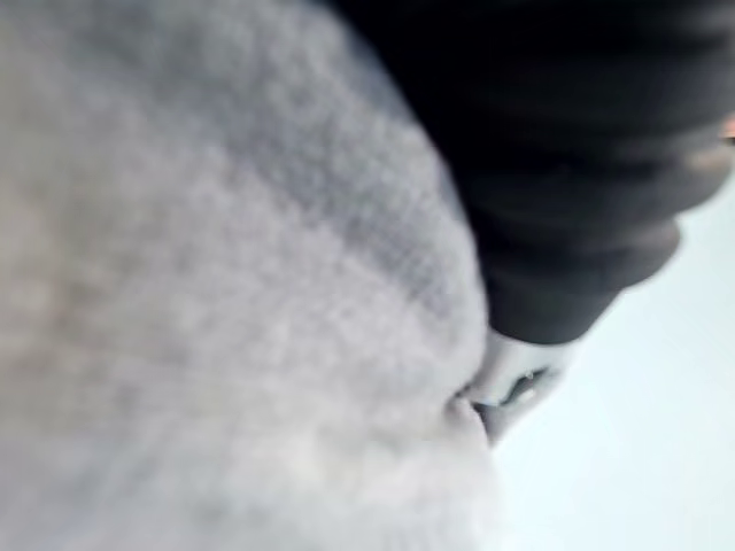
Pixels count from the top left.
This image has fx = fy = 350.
### What is the distance between the camera and pixel 575,186? Round it.
2in

### If you measured from the camera, would the fuzzy grey cloth located at 229,287 or pixel 656,242 be closer?
The fuzzy grey cloth located at 229,287

### Now find how far pixel 581,334 is from the fuzzy grey cloth located at 229,287. Round it.
3in

### Need the closer of pixel 77,336 and pixel 581,334 to the camera.
Pixel 77,336

### Please determine how far apart pixel 77,336 and pixel 656,242 are. Round it.
3in

### Pixel 667,187 is how far from the camera? Round it.
2in

### Depth to pixel 304,432, please. Round it.
2in

### Now find how far pixel 575,186 is from pixel 304,432. Round it.
2in

